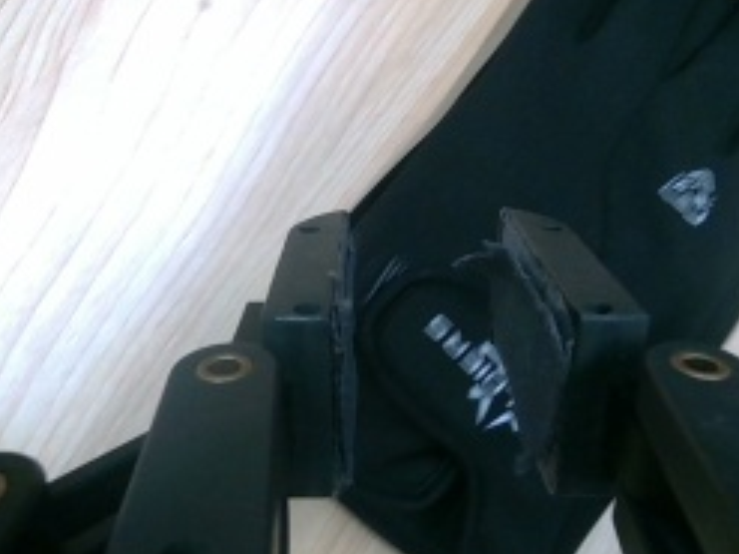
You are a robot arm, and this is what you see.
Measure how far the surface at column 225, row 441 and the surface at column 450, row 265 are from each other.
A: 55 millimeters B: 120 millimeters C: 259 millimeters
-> B
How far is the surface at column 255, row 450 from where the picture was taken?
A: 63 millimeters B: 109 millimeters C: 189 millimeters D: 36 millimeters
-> A
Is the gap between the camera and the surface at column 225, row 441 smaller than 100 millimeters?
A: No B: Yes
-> B
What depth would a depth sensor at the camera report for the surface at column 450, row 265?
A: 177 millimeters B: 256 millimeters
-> A
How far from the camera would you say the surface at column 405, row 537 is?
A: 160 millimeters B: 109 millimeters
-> A
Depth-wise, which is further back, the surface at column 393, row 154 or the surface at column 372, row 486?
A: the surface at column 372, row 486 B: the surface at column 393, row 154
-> B
